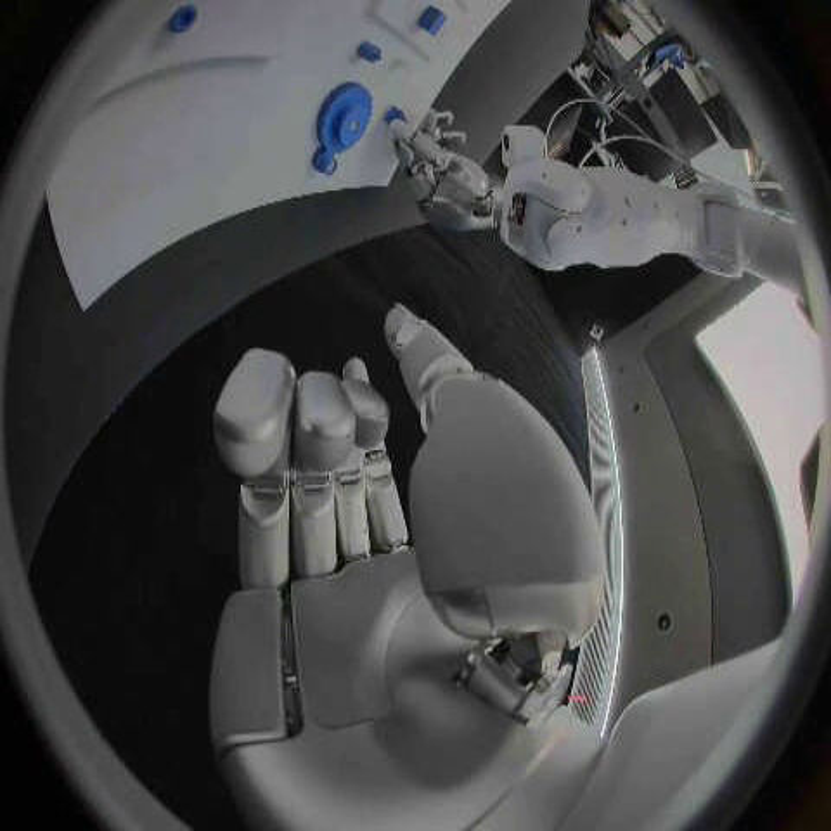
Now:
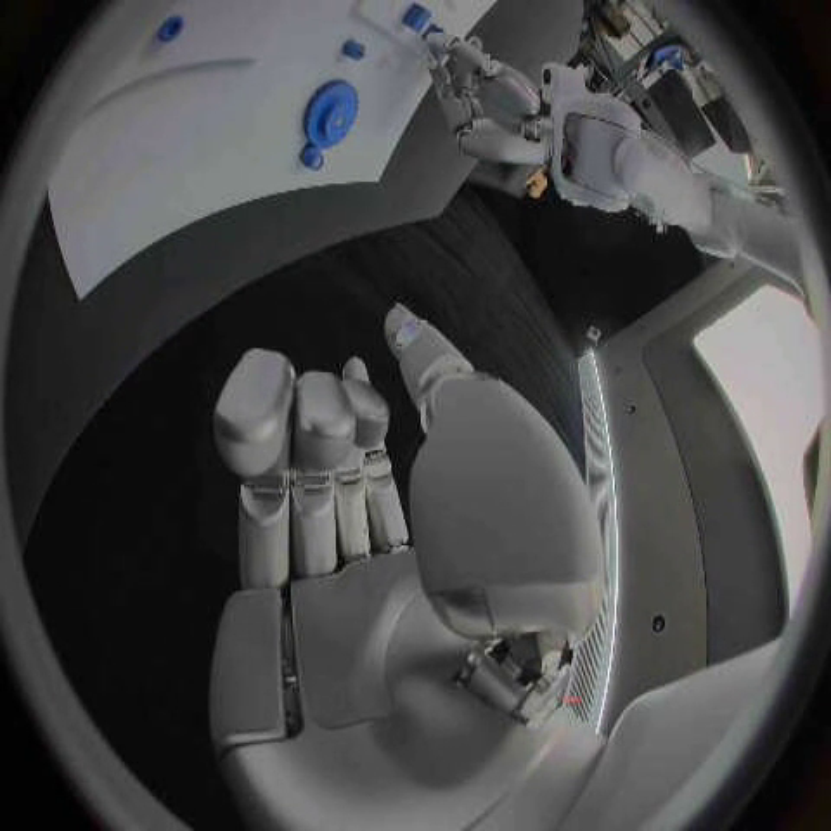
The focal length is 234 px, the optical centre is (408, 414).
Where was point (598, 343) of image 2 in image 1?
[600, 342]
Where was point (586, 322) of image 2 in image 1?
[588, 321]
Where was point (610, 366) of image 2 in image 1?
[613, 365]
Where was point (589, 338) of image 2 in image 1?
[592, 337]
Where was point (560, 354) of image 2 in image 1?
[562, 352]
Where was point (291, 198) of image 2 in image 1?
[304, 202]
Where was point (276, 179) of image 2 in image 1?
[290, 183]
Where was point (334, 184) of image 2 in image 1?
[348, 188]
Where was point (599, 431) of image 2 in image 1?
[603, 430]
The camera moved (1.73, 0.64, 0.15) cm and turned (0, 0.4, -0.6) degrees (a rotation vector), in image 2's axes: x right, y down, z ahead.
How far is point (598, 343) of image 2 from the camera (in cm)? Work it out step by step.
Match in image 1: (600, 342)
Lens distortion: too large to triangulate
Estimated depth ≈ 234.1 cm
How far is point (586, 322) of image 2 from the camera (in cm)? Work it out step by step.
Match in image 1: (588, 321)
Lens distortion: too large to triangulate
Estimated depth ≈ 228.3 cm
